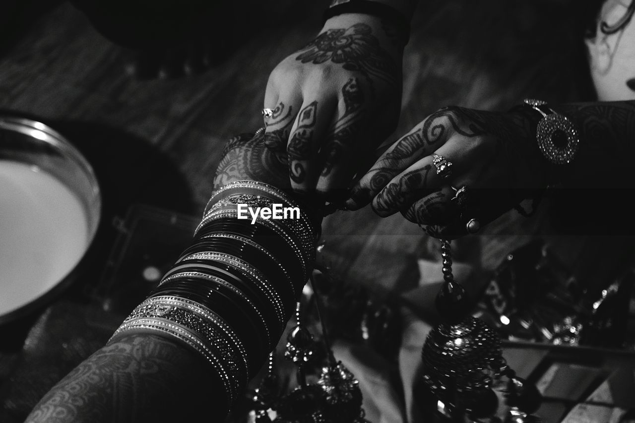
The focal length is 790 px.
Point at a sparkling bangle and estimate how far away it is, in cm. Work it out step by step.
Location: (183, 339)
Edge pixels: (129, 320), (237, 381)
Apparent span = sqrt((237 - 129)**2 + (381 - 320)**2) = 124 px
Actual span ~ 6.2 cm
Distance from the camera = focal length * actual span / apparent span = 790 * 6.2 / 124 = 39.5 cm
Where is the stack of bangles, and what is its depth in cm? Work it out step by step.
Location: (234, 282)
Edge pixels: (192, 348), (285, 194)
Apparent span = sqrt((285 - 192)**2 + (348 - 194)**2) = 180 px
Actual span ~ 9.7 cm
Distance from the camera = focal length * actual span / apparent span = 790 * 9.7 / 180 = 42.6 cm
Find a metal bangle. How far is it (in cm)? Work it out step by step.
Location: (200, 329)
Edge pixels: (144, 301), (248, 364)
Apparent span = sqrt((248 - 144)**2 + (364 - 301)**2) = 122 px
Actual span ~ 6.2 cm
Distance from the camera = focal length * actual span / apparent span = 790 * 6.2 / 122 = 40.1 cm
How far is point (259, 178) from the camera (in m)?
0.471
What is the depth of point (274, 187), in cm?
46.3
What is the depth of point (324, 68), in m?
0.449
